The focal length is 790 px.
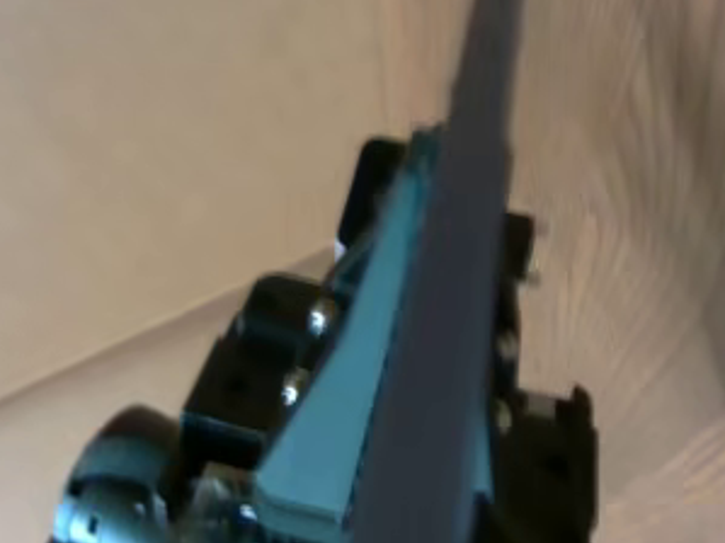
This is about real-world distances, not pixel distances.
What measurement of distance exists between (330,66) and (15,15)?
0.784ft

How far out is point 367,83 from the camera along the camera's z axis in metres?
0.650

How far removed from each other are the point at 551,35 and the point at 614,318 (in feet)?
0.569

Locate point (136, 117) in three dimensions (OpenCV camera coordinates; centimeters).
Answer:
(-16.2, -11.1, 56.4)

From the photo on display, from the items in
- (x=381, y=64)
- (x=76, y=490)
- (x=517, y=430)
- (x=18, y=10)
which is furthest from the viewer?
(x=381, y=64)

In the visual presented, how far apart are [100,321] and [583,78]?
1.851 ft

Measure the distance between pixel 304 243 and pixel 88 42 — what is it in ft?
1.197

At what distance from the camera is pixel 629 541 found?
25.22 inches

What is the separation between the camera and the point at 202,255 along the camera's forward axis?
748mm

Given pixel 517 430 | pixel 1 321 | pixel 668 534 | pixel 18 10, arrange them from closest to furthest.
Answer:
pixel 517 430 < pixel 18 10 < pixel 668 534 < pixel 1 321

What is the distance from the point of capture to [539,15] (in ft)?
1.187

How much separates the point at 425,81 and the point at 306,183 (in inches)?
8.48

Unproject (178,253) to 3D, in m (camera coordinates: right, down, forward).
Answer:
(-0.171, -0.017, 0.731)

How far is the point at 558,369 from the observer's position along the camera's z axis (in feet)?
1.933

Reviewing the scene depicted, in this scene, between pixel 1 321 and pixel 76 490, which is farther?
pixel 1 321

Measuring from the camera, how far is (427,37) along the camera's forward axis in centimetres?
50.5

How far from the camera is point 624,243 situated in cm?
39.7

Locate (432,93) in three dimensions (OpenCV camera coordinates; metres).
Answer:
(0.050, -0.125, 0.548)

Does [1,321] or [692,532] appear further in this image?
[1,321]

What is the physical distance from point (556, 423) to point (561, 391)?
422mm

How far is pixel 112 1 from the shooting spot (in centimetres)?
47.6

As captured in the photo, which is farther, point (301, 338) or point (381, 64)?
point (381, 64)

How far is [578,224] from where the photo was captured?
0.434 metres
